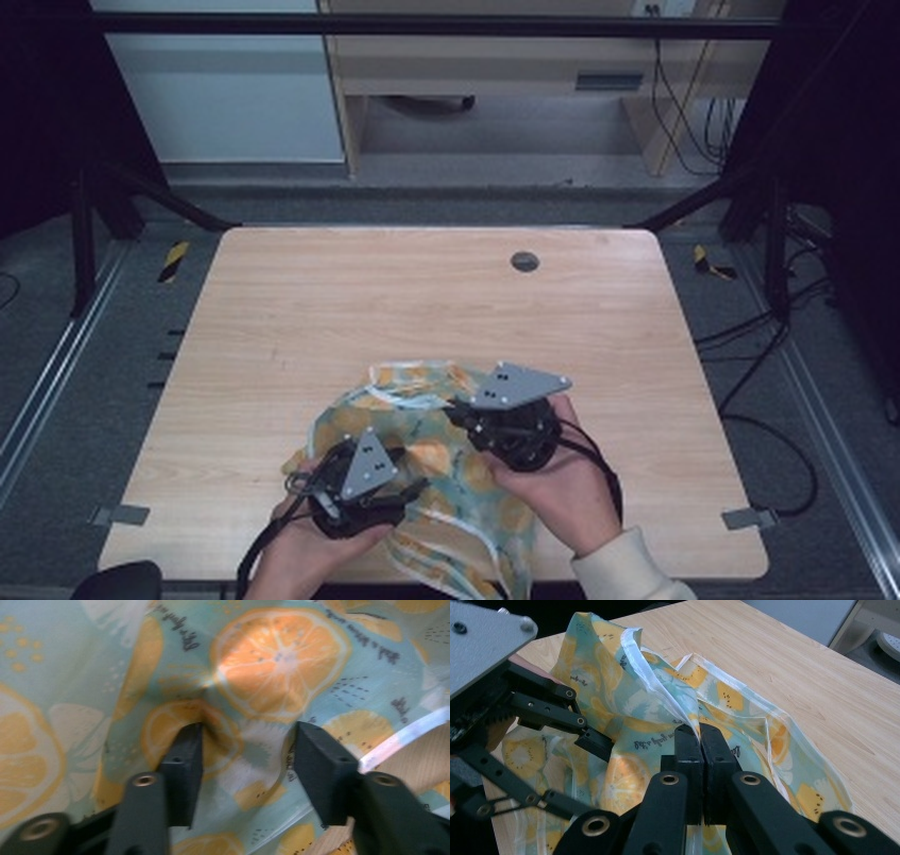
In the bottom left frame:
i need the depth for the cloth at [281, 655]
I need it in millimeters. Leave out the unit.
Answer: 103
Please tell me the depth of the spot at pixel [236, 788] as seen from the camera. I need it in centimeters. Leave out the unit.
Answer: 11.5
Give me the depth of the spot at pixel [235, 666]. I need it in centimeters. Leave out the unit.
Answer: 9.9
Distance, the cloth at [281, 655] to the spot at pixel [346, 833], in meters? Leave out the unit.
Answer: 0.109
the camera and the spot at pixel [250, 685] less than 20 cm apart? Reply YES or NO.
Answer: YES
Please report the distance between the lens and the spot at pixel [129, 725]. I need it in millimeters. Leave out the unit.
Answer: 98
